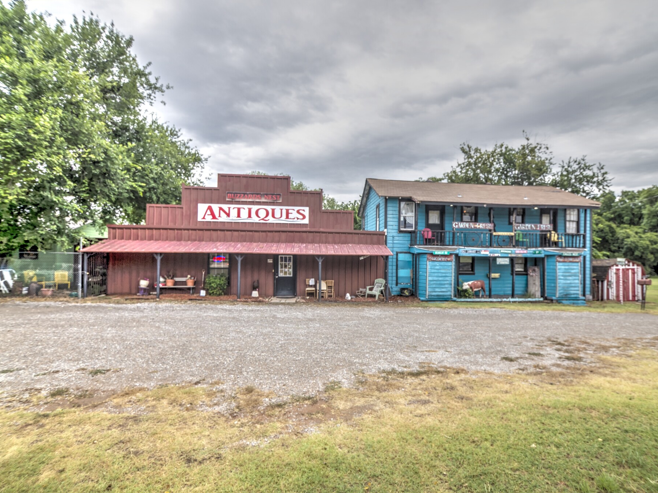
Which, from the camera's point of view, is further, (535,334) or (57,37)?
(57,37)

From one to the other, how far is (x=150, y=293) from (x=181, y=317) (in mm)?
7027

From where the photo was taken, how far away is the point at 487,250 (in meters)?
17.0

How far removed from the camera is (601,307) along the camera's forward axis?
15.0 meters

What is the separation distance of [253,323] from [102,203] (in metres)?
16.5

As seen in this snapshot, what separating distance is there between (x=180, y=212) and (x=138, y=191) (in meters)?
6.41

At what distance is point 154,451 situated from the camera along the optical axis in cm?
343

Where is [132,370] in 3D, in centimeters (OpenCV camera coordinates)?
(-370, 234, 601)

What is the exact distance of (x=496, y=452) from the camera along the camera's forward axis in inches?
129

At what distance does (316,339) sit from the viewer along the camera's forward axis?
8.34 meters

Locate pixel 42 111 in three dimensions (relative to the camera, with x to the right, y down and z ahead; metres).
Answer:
(-13.28, -6.28, 15.00)

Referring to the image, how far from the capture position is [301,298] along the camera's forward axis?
1687 centimetres

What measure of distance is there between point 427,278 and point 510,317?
5.11m

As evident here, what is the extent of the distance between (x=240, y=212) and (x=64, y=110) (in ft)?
34.0

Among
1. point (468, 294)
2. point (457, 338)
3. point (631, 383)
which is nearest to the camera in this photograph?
point (631, 383)

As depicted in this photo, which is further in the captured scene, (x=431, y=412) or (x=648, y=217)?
(x=648, y=217)

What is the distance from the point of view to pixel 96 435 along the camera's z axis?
3.78m

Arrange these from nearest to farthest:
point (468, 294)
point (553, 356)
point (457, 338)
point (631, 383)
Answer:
point (631, 383) → point (553, 356) → point (457, 338) → point (468, 294)

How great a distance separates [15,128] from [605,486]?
21377 mm

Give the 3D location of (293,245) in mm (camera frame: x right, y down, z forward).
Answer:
(-1904, -33, 16905)

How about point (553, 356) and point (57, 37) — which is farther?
point (57, 37)

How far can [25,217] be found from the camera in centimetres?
1716

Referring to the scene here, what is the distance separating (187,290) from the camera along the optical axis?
1706cm
